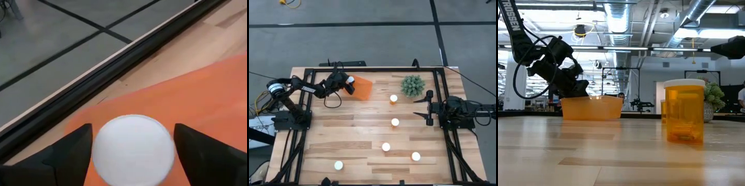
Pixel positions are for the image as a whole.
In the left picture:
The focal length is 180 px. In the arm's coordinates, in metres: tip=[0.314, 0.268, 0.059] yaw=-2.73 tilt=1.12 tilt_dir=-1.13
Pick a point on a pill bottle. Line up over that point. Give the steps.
Pill bottle: pixel (132, 151)
Going straight down, the gripper lands at: (135, 132)
Error right in the picture ≈ -0.002 m
Error up in the picture ≈ -0.018 m
Picture right, in the arm's axes = (cos(yaw), sin(yaw)) = (cos(-2.73), sin(-2.73)) = (-0.916, -0.400)
Picture up, in the arm's axes = (-sin(yaw), cos(yaw)) = (0.400, -0.916)
Move = error right × picture right + error up × picture up = -0.002 × (-0.916, -0.400) + (-0.018) × (0.400, -0.916) = (-0.005, 0.017) m
New position = tip + move = (0.314, 0.268) + (-0.005, 0.017) = (0.309, 0.285) m
Length of the move = √((-0.005)² + 0.017²) = 0.018 m
Lined up before moving (within 0.02 m)? 0.018 < 0.02, so yes
